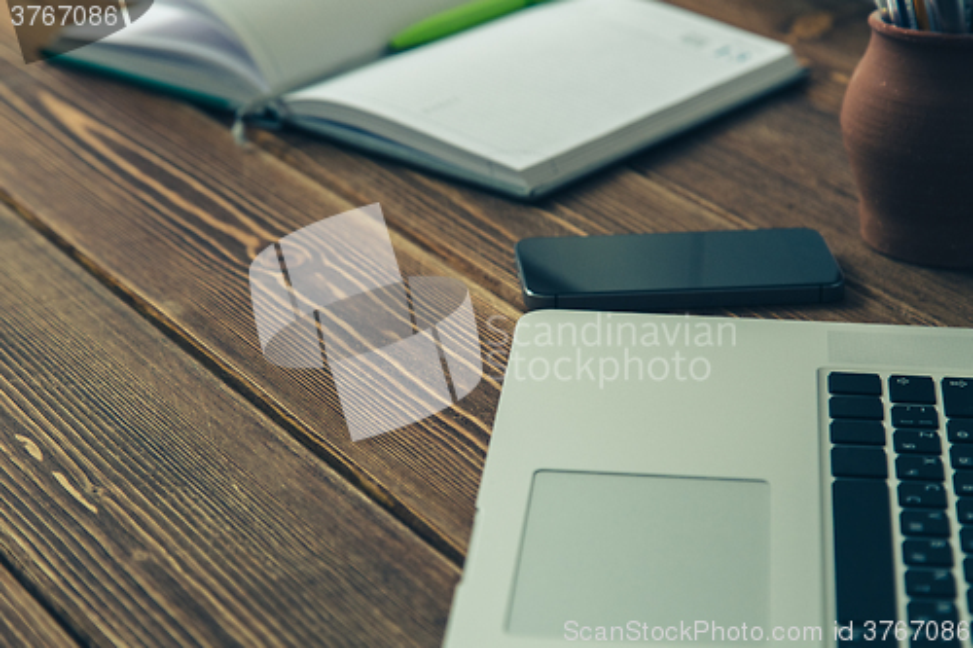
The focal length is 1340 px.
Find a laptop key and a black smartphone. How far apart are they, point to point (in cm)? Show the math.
Laptop key: pixel (863, 551), depth ≈ 39.6 cm
Black smartphone: pixel (680, 271), depth ≈ 52.1 cm
Gap in the image plane ≈ 9.5 cm
Depth gap = 52.1 - 39.6 = 12.5 cm
Total distance = √(gap in the image plane² + depth gap²) = √(9.5² + 12.5²) = 15.7 cm
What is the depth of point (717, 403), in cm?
45.5
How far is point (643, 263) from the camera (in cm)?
52.7
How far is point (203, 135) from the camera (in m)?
0.679
